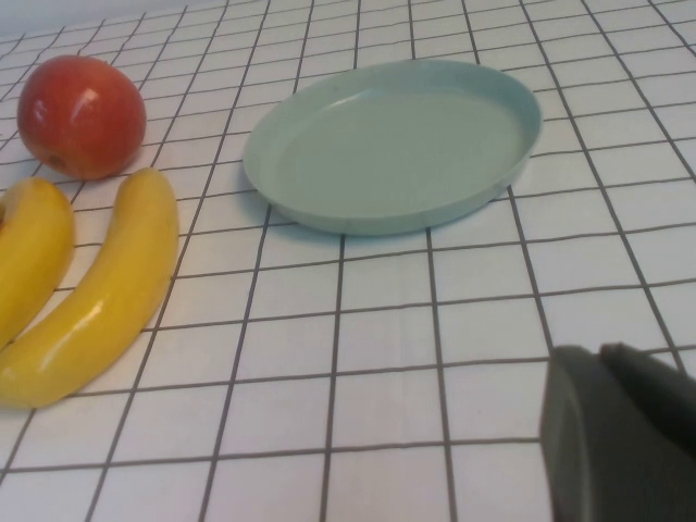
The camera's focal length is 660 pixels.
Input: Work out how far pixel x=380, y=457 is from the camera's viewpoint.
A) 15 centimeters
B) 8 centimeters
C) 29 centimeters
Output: C) 29 centimeters
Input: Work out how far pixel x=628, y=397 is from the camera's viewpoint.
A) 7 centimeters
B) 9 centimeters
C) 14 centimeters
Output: B) 9 centimeters
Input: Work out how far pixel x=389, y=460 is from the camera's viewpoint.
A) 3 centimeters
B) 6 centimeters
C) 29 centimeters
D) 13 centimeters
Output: C) 29 centimeters
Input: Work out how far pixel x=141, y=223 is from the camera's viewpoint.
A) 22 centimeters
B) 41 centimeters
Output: B) 41 centimeters
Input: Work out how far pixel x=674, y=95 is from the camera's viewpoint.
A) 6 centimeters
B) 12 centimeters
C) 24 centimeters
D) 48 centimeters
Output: D) 48 centimeters
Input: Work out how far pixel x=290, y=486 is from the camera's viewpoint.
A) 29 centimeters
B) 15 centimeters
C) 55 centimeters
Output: A) 29 centimeters
